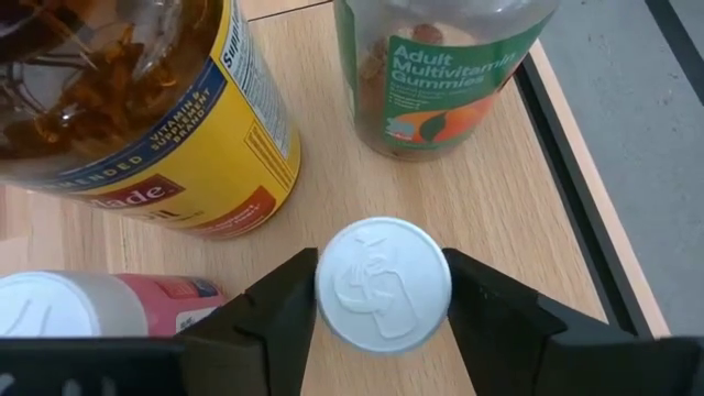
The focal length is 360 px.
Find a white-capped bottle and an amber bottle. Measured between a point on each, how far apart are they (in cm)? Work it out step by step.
White-capped bottle: at (383, 283), depth ≈ 8.6 cm
Amber bottle: at (133, 110), depth ≈ 6.7 cm
Gap across the image ≈ 6.1 cm
Depth gap = 8.6 - 6.7 = 1.9 cm
Straight-line distance = √(gap across the image² + depth gap²) = √(6.1² + 1.9²) = 6.4 cm
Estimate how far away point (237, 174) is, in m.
0.107
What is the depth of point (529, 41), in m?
0.094
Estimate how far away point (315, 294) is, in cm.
9.3
